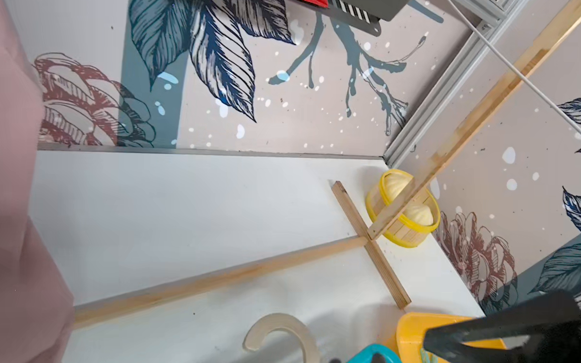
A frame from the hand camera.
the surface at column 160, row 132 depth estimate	606 mm.
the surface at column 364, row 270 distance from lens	582 mm.
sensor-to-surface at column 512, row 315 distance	147 mm.
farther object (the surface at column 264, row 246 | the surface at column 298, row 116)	The surface at column 298, row 116.
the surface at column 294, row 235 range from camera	571 mm.
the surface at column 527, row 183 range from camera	619 mm.
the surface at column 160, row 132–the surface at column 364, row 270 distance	425 mm.
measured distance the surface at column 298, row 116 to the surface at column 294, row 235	262 mm.
